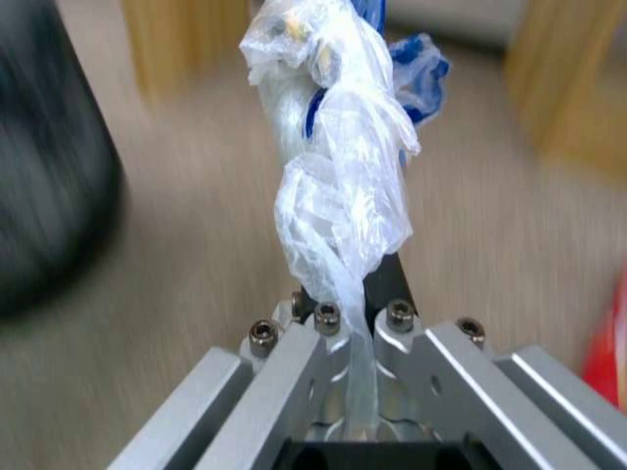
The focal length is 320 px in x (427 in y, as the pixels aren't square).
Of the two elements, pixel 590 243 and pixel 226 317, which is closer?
pixel 226 317

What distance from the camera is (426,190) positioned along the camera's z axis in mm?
246

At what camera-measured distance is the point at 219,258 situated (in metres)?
0.19

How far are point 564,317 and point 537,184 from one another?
0.11 meters

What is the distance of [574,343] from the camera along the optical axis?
0.633 feet

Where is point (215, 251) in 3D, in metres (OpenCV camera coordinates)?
(-0.058, 0.008, 0.189)

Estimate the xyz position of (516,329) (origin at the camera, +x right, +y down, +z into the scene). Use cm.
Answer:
(12.5, 4.4, 19.1)

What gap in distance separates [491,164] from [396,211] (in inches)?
8.15

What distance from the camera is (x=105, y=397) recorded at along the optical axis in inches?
5.51

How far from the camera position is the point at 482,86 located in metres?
0.35

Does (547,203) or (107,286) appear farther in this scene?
(547,203)

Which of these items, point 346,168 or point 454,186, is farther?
point 454,186

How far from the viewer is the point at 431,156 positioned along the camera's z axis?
0.885ft

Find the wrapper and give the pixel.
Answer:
(339, 184)

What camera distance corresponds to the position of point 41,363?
0.14 metres

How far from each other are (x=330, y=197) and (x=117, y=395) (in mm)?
116

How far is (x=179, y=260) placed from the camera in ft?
0.60

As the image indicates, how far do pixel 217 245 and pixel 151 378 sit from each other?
66 mm
